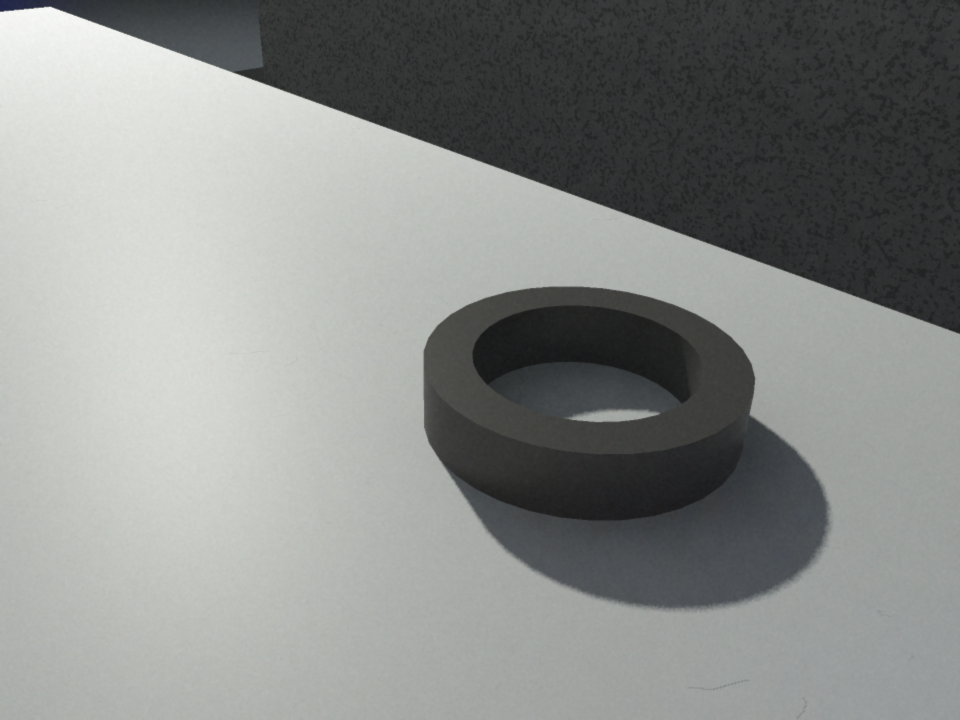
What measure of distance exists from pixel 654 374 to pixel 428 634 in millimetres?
145

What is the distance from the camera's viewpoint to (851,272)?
0.674 metres

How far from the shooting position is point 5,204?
47.6 cm

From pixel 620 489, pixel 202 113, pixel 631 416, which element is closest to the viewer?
pixel 620 489

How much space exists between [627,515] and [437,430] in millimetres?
65

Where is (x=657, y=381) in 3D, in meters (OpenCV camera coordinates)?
(0.065, 0.008, 0.337)

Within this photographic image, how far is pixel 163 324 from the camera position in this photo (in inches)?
14.49

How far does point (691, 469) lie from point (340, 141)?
38.6cm

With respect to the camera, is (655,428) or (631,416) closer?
(655,428)

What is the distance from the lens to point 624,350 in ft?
1.121

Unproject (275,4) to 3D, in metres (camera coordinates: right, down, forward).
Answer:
(-0.244, -0.424, 1.099)

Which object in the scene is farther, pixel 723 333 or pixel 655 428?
pixel 723 333

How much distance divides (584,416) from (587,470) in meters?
0.058

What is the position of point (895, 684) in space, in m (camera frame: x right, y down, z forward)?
(0.100, 0.078, 0.221)

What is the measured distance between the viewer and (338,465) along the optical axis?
0.953ft

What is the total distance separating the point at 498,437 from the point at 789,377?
0.135m

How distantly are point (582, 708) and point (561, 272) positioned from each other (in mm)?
240

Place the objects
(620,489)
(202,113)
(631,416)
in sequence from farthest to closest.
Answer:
(202,113) → (631,416) → (620,489)

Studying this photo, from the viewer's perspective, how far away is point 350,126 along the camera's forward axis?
61.1 centimetres

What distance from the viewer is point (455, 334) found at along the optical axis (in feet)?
1.038

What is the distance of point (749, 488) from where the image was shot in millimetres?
285

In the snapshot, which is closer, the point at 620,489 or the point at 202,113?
the point at 620,489

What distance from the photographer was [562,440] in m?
0.263
